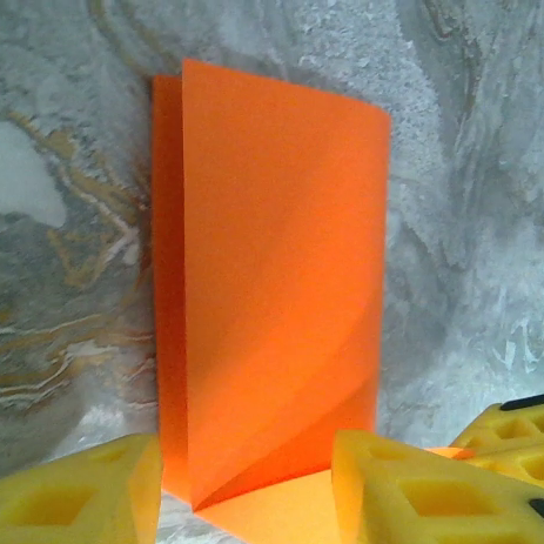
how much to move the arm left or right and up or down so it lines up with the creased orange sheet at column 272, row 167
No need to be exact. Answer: Right: 1 centimetre; up: 5 centimetres.
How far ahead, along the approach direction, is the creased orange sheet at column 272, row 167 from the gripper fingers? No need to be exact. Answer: 5 centimetres.
